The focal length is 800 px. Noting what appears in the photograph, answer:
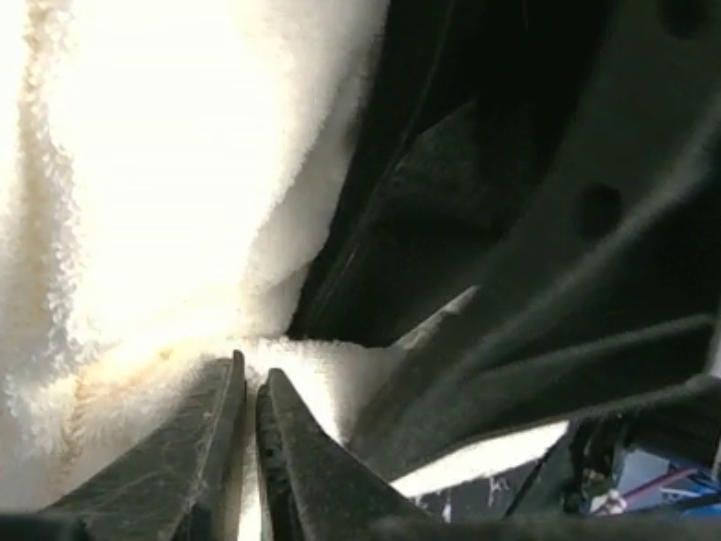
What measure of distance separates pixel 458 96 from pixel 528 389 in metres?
0.061

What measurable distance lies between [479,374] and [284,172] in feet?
0.179

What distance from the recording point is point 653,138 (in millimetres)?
121

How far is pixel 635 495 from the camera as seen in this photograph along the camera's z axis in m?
0.581

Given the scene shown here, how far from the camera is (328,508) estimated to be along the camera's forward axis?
8.2 centimetres

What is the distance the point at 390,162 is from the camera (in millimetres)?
158

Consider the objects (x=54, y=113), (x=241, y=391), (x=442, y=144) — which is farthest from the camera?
(x=442, y=144)

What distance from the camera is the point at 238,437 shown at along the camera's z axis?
0.129 m

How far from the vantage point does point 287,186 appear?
0.506 ft

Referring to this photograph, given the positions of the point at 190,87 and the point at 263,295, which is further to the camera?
the point at 263,295

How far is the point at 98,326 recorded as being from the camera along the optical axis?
0.127 meters

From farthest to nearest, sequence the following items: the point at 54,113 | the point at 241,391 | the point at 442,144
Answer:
the point at 442,144 > the point at 241,391 > the point at 54,113

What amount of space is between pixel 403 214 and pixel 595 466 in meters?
0.402

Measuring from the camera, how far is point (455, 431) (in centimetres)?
17.0

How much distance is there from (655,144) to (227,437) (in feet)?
0.247

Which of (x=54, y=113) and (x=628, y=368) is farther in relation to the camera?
(x=628, y=368)

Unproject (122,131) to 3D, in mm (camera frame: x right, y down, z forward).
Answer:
(-38, -22, 123)

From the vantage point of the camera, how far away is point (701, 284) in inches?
5.94

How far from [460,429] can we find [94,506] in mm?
104

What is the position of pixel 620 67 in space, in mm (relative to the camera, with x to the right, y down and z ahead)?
(37, -29, 121)

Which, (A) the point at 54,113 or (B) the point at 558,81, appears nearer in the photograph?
(A) the point at 54,113

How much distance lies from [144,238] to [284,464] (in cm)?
5.1

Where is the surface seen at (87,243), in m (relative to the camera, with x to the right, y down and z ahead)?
(-0.043, -0.004, 0.121)
